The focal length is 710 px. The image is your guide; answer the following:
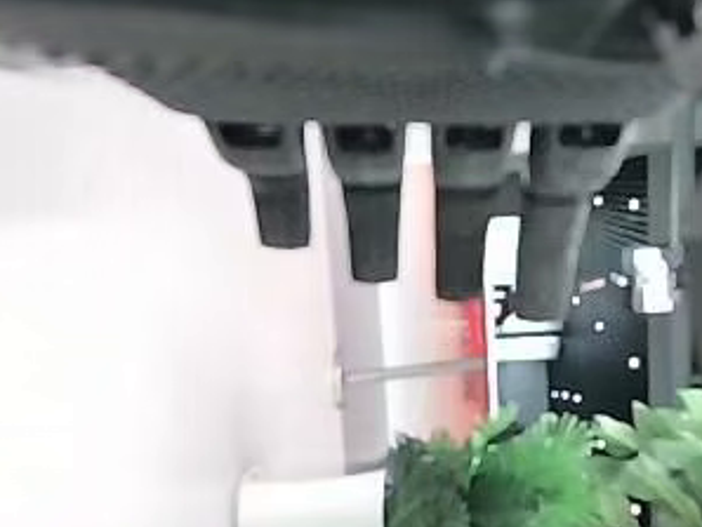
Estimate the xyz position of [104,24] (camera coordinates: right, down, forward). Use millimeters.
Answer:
(-22, -22, 71)

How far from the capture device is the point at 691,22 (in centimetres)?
6.1

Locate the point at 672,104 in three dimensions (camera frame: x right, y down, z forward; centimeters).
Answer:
(3.1, -1.5, 6.8)

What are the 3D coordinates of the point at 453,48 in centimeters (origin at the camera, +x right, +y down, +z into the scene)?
(1.0, -1.9, 6.7)

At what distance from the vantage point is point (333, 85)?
0.076m

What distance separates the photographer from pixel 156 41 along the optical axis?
7.2cm

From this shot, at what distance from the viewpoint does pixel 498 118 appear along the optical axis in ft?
0.247

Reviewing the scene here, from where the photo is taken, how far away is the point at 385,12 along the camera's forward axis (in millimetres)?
66

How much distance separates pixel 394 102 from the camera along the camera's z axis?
7.6 centimetres

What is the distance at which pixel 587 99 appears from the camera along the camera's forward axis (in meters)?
0.069

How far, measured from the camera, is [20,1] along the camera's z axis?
0.226 feet

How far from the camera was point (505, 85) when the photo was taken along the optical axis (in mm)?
69
